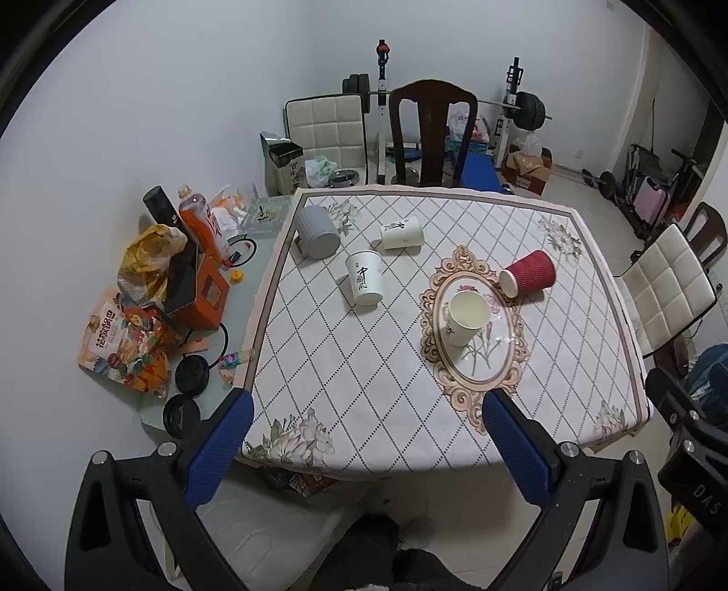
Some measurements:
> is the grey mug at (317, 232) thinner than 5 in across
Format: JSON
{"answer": true}
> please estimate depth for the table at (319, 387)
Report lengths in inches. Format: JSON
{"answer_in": 19.0}
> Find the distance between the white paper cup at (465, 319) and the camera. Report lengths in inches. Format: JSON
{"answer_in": 17.2}
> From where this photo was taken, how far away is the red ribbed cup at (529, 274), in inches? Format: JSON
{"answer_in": 19.9}
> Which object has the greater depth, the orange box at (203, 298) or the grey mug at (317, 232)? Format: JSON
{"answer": "grey mug"}
